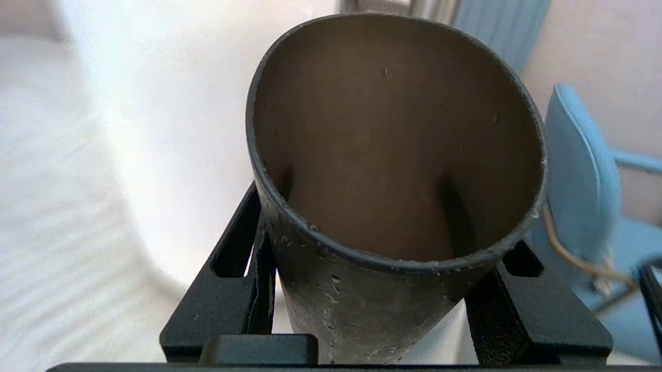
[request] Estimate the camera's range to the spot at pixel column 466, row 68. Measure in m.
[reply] 0.119 m
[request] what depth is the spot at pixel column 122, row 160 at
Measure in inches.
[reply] 9.3 in
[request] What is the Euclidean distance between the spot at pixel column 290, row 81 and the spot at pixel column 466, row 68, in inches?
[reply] 2.4 in
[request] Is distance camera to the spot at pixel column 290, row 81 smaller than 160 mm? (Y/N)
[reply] Y
